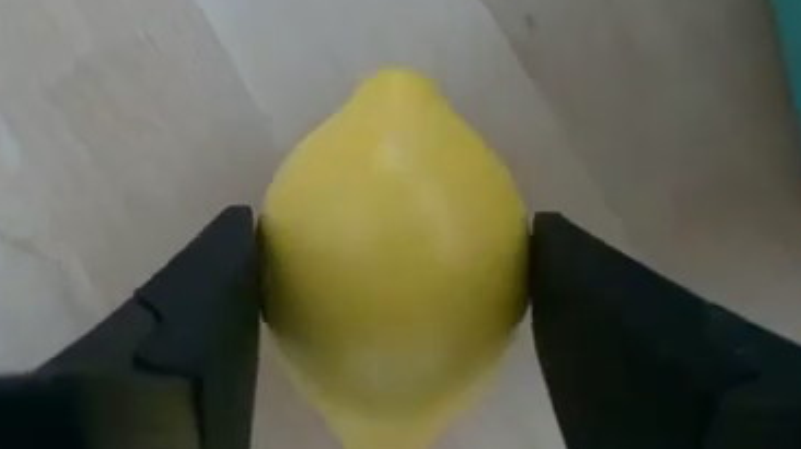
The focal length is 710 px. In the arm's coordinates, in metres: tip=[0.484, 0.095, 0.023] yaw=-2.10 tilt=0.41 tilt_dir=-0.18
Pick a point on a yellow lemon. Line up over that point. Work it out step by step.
Yellow lemon: pixel (398, 264)
Spot straight below the gripper: (414, 252)
Gap right in the picture ≈ -0.001 m
Gap up in the picture ≈ 0.001 m
Picture right, in the arm's axes = (cos(yaw), sin(yaw)) = (cos(-2.10), sin(-2.10)) = (-0.505, -0.863)
Picture up, in the arm's axes = (-sin(yaw), cos(yaw)) = (0.863, -0.505)
Move = gap right × picture right + gap up × picture up = -0.001 × (-0.505, -0.863) + 0.001 × (0.863, -0.505) = (0.001, 0.000) m
New position = tip + move = (0.484, 0.095) + (0.001, 0.000) = (0.485, 0.095) m
Length of the move = √(0.001² + 0.000²) = 0.001 m
Lined up already (within 0.02 m)? 0.001 < 0.02, so yes
